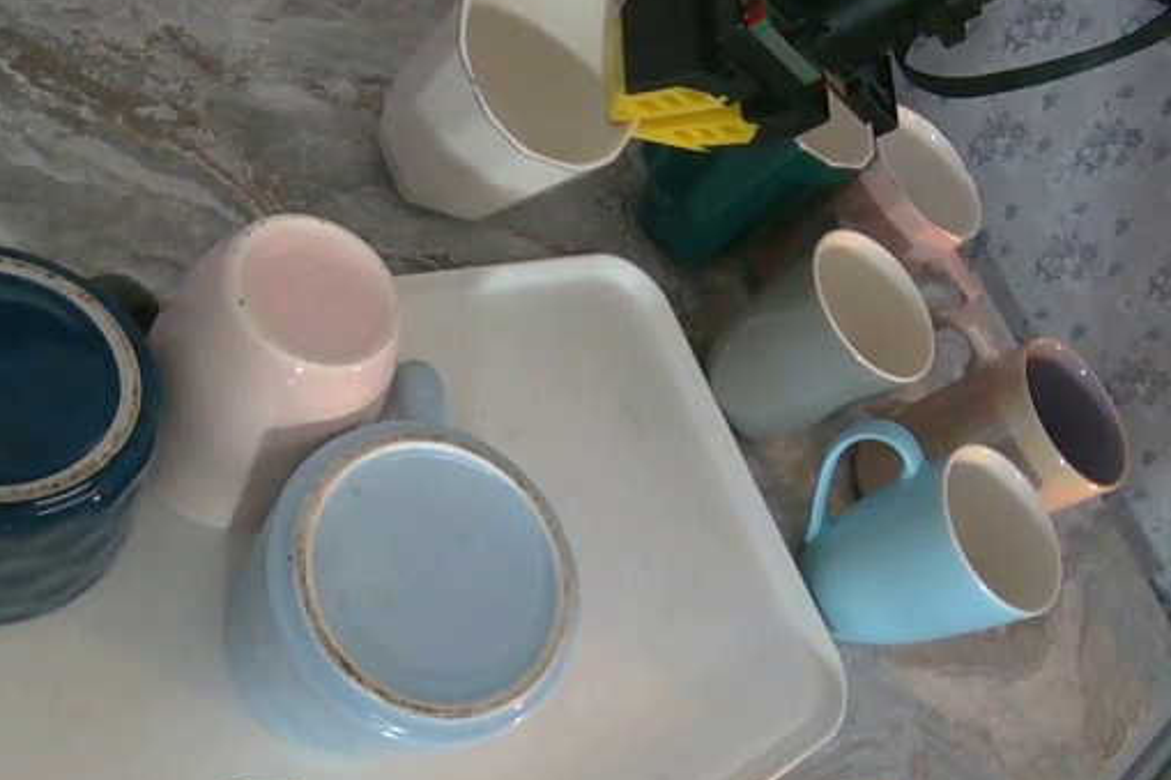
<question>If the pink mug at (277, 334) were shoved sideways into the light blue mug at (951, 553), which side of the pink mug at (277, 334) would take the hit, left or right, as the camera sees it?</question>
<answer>Right.</answer>
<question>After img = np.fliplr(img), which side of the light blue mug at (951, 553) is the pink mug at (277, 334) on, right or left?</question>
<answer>Right.</answer>
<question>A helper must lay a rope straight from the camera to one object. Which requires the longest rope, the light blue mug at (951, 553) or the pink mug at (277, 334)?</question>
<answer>The light blue mug.</answer>
